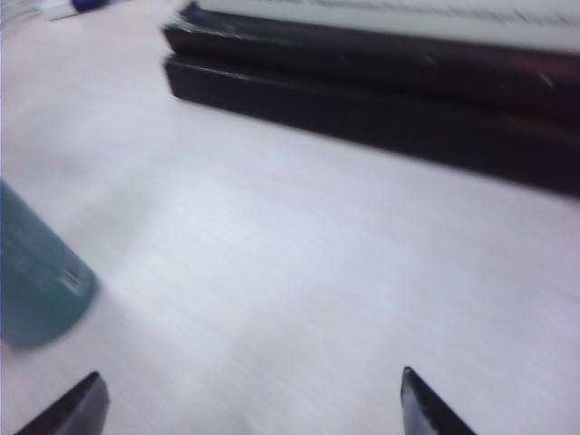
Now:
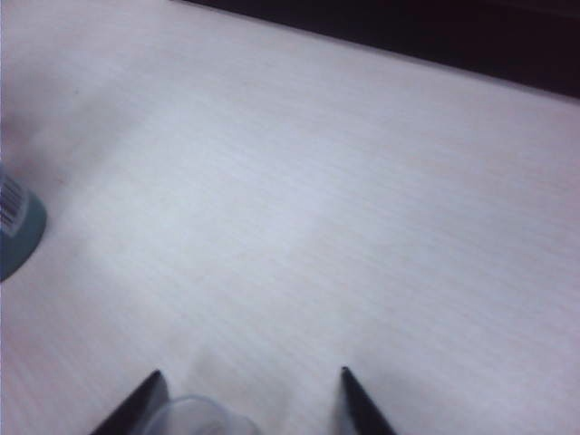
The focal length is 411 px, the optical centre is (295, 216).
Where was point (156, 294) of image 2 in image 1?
[189, 344]
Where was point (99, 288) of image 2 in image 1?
[142, 342]
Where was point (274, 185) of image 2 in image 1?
[273, 252]
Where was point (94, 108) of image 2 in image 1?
[122, 194]
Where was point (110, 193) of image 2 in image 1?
[143, 265]
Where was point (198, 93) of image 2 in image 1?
[207, 180]
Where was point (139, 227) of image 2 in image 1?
[169, 291]
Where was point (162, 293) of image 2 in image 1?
[193, 342]
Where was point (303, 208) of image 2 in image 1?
[297, 270]
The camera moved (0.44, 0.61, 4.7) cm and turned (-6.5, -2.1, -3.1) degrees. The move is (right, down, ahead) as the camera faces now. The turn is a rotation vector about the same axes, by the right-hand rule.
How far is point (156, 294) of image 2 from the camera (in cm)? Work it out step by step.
In image 1: (189, 344)
Lens distortion: small
Without the rotation = (189, 344) rotated by (6.5, 2.1, 3.1) degrees = (202, 288)
Disparity in x = 202 - 156 = 46 px
Pixels from centre = 202 - 295 = -93 px
Depth = (focal length * move right - pixels from centre * move ahead) / disparity = (411 * 0.44 - (-93) * 4.7) / 46 = (180.84 - (-437.1)) / 46 = 617.94 / 46 = 13.4 cm
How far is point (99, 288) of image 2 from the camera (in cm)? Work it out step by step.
In image 1: (142, 342)
Lens distortion: small
Without the rotation = (142, 342) rotated by (6.5, 2.1, 3.1) degrees = (158, 284)
Disparity in x = 158 - 99 = 59 px
Pixels from centre = 158 - 295 = -137 px
Depth = (focal length * move right - pixels from centre * move ahead) / disparity = (411 * 0.44 - (-137) * 4.7) / 59 = (180.84 - (-643.9)) / 59 = 824.74 / 59 = 14.0 cm
